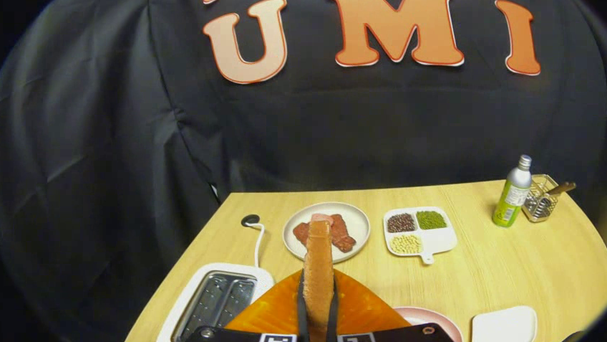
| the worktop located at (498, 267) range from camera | 31.1 centimetres. |
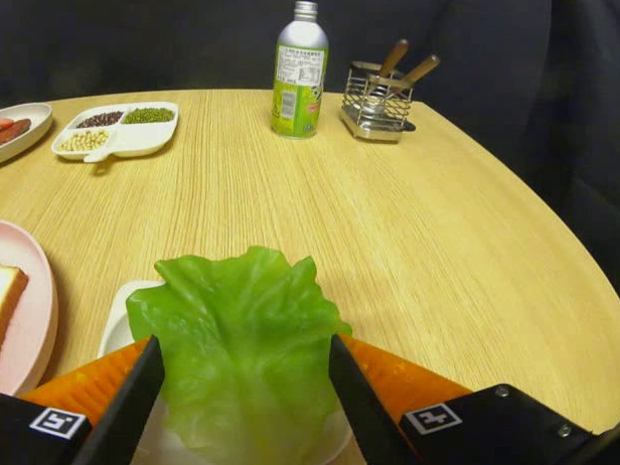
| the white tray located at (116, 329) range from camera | 15.8 centimetres. |
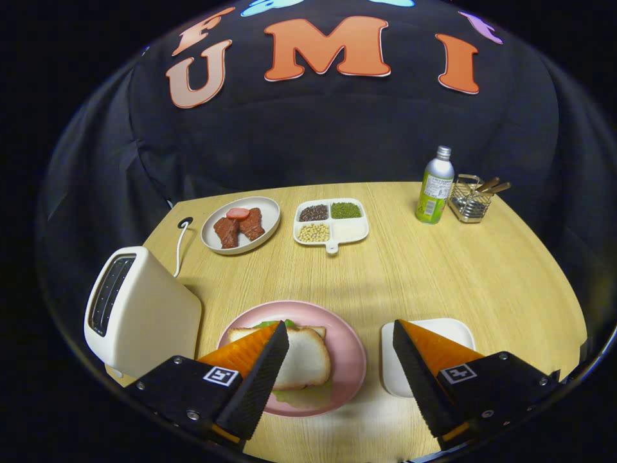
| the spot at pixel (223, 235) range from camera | 45.9 centimetres. |
